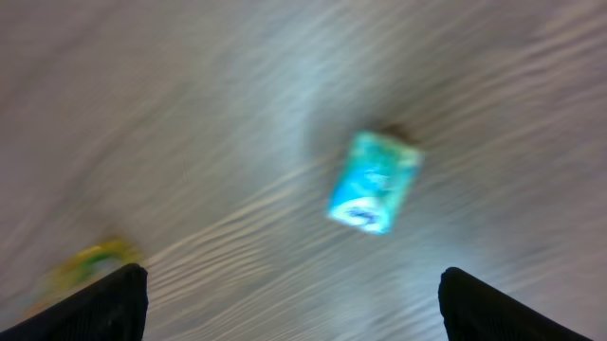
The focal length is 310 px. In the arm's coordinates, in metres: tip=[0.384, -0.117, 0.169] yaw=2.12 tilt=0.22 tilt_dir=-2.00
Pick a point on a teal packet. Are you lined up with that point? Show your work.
Teal packet: at (384, 161)
Where the gripper would land: (327, 160)
Error right in the image ≈ 0.043 m
Error up in the image ≈ 0.009 m
Image right, in the arm's axes = (cos(yaw), sin(yaw)) = (cos(2.12), sin(2.12)) = (-0.522, 0.853)
Image up, in the arm's axes = (-sin(yaw), cos(yaw)) = (-0.853, -0.522)
Move = error right × image right + error up × image up = 0.043 × (-0.522, 0.853) + 0.009 × (-0.853, -0.522) = (-0.030, 0.032) m
Target = tip + move = (0.384, -0.117) + (-0.030, 0.032) = (0.354, -0.085) m
Length of the move = √((-0.030)² + 0.032²) = 0.044 m
Lined up (within 0.02 m)? 0.044 ≥ 0.02, so no
